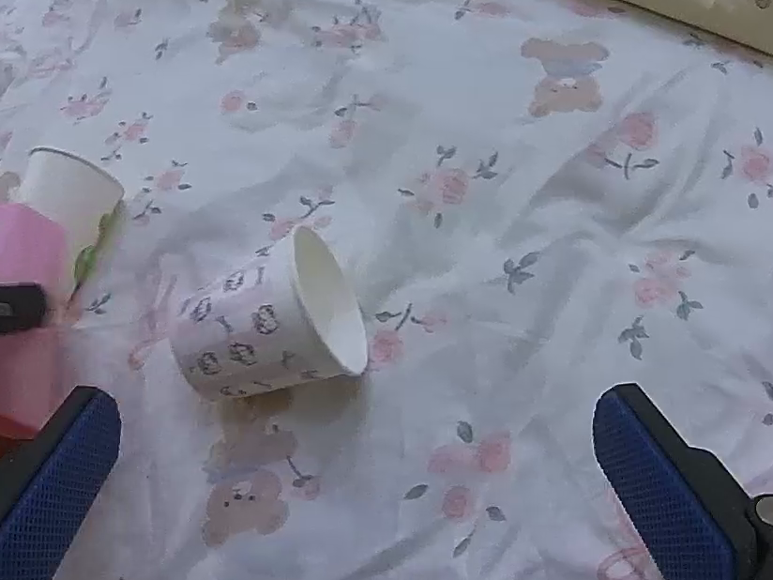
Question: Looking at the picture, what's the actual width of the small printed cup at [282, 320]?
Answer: Probably around 5.5 centimeters.

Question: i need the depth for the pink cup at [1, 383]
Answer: It's about 20.5 centimeters away.

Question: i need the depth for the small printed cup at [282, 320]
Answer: The camera is 22.3 centimeters from the small printed cup at [282, 320].

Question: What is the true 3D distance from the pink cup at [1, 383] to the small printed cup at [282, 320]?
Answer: Close to 12.6 centimeters.

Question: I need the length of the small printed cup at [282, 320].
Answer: Best guess, 8.7 centimeters.

